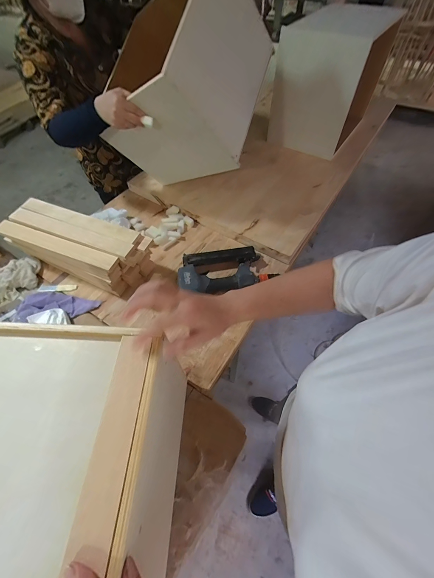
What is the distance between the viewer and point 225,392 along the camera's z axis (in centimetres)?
126.2

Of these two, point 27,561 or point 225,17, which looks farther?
point 225,17

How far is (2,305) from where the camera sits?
673 millimetres

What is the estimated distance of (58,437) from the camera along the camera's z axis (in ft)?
0.96

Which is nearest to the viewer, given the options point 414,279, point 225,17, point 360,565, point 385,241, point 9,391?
point 360,565

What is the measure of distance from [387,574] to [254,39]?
3.348ft

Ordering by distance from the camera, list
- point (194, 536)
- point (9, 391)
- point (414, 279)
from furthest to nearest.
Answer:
1. point (194, 536)
2. point (9, 391)
3. point (414, 279)

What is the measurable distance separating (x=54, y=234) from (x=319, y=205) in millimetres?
806

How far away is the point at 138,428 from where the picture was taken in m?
0.28

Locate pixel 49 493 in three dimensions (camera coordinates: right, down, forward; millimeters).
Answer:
(-173, 211, 263)

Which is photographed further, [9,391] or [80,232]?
[80,232]

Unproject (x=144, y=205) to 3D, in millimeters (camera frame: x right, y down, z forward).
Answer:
(-262, -300, 918)

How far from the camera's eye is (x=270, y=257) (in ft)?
2.49

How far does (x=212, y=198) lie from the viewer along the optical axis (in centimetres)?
90.0

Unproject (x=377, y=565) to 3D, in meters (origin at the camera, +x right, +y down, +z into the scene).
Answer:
(0.111, 0.191, 0.176)

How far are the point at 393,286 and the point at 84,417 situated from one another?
1.223 ft

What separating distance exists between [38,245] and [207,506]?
0.68 m

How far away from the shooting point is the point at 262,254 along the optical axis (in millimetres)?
767

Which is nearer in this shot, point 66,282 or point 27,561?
point 27,561

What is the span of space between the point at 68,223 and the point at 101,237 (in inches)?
4.21

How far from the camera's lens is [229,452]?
0.49 m

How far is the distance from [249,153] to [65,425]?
1.04 metres

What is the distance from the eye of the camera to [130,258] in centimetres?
61.7
